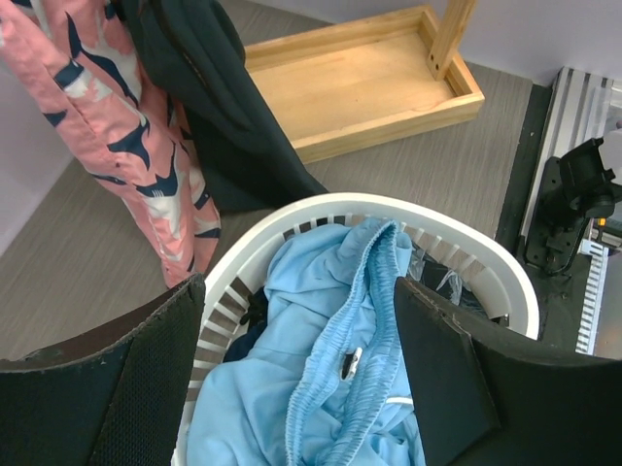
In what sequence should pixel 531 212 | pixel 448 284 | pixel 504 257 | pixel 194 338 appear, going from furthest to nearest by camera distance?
1. pixel 531 212
2. pixel 448 284
3. pixel 504 257
4. pixel 194 338

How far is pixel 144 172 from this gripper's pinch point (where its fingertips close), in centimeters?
25.9

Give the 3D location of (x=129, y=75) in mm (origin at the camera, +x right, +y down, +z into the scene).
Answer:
(-196, -172, 407)

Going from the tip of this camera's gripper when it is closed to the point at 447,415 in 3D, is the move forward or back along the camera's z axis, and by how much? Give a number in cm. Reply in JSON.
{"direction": "back", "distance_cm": 5.3}

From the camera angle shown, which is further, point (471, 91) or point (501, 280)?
point (471, 91)

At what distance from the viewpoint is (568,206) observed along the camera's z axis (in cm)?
52.5

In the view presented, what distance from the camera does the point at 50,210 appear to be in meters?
0.620

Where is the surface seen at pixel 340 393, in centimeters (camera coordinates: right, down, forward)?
(3.1, 17.0, 40.7)

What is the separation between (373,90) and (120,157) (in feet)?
1.629

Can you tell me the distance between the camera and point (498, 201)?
2.009ft

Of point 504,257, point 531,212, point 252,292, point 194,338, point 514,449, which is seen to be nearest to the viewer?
point 514,449

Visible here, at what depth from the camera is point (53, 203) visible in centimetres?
62.5

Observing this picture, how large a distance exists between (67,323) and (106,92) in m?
0.401

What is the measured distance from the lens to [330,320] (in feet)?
1.309

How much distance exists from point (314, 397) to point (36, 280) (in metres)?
0.474

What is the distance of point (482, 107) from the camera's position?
682mm

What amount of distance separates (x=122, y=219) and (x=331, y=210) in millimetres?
365

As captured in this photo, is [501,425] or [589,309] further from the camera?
[589,309]

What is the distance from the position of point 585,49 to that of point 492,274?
52.1 centimetres

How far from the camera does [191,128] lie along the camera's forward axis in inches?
21.39

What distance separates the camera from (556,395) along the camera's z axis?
2.19 inches

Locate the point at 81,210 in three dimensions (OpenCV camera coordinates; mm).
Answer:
(-378, -41, 619)

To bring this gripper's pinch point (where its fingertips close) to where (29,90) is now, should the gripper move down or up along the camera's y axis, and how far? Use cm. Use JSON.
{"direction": "up", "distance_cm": 11.8}

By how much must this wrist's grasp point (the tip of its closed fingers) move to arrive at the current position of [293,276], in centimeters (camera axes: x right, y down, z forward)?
(-1.9, 3.0, 29.8)

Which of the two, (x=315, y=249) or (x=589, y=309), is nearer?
(x=315, y=249)

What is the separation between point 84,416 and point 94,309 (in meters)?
0.572

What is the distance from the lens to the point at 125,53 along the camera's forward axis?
0.399 m
